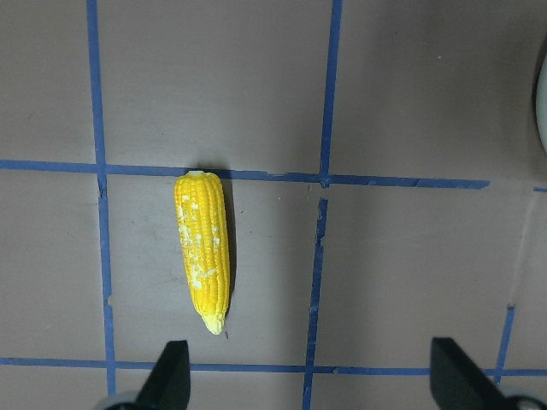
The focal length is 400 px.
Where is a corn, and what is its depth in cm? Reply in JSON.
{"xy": [200, 208], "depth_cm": 38.9}
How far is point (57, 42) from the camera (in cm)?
39.3
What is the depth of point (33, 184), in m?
0.426
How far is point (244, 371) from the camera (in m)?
0.490
